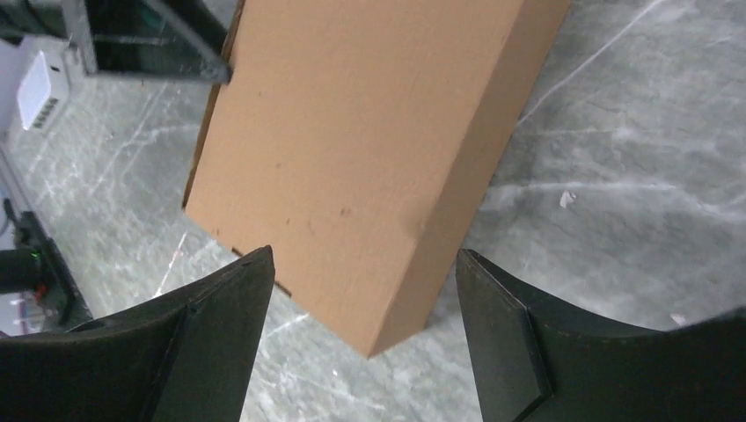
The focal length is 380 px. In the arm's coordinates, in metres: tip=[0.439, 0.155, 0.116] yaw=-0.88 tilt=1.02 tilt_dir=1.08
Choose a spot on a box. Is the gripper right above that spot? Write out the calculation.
Box: at (361, 118)
Spot straight below the gripper: (417, 250)
Error right in the picture ≈ -0.031 m
Error up in the picture ≈ 0.070 m
Picture right, in the arm's axes = (cos(yaw), sin(yaw)) = (cos(-0.88), sin(-0.88)) = (0.637, -0.771)
Picture up, in the arm's axes = (-sin(yaw), cos(yaw)) = (0.771, 0.637)
Move = error right × picture right + error up × picture up = -0.031 × (0.637, -0.771) + 0.070 × (0.771, 0.637) = (0.034, 0.068) m
Target = tip + move = (0.439, 0.155) + (0.034, 0.068) = (0.473, 0.223) m
Distance to move = √(0.034² + 0.068²) = 0.076 m
Lined up (within 0.02 m)? 0.076 ≥ 0.02, so no
